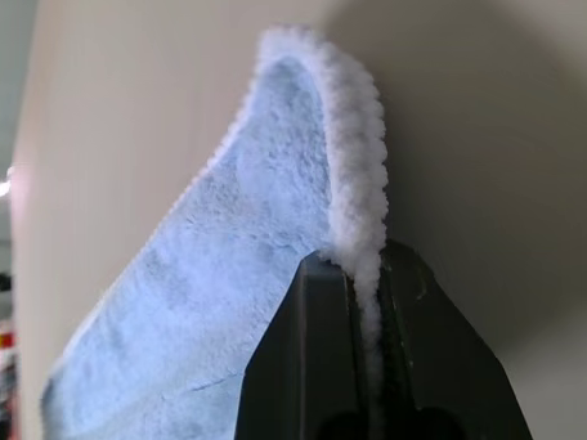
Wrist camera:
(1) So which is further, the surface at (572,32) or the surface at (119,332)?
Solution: the surface at (119,332)
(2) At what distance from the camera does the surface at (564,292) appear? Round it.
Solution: approximately 3 in
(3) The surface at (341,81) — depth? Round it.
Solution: approximately 4 in
